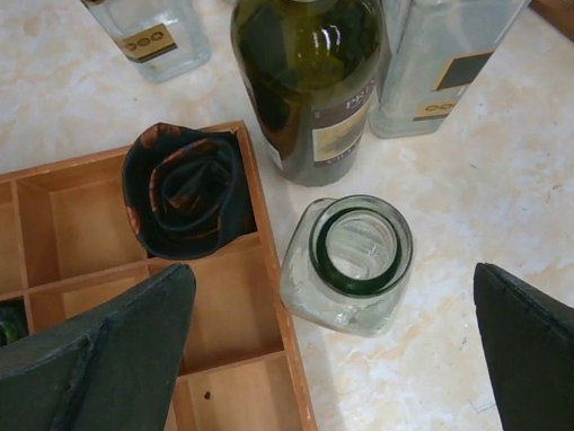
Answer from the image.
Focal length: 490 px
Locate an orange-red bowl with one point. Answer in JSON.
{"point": null}
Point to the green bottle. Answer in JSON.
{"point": [309, 68]}
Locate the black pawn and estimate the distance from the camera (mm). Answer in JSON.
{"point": null, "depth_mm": null}
